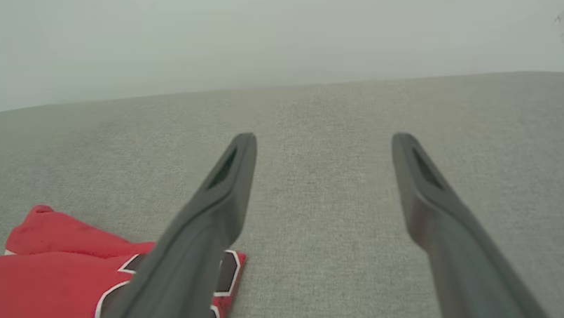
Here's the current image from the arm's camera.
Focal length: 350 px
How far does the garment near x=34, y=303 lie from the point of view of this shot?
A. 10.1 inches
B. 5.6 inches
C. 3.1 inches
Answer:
A
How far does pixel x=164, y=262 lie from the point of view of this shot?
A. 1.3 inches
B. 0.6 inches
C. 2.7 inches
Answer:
C
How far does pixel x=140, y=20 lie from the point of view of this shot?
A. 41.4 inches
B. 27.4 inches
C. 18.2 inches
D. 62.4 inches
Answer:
B
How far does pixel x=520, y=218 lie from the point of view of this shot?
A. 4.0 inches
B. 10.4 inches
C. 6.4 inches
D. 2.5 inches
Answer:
B
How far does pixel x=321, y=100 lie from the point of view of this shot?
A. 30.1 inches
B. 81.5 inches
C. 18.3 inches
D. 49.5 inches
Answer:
C
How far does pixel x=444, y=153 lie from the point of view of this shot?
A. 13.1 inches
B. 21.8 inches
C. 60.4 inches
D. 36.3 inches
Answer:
A
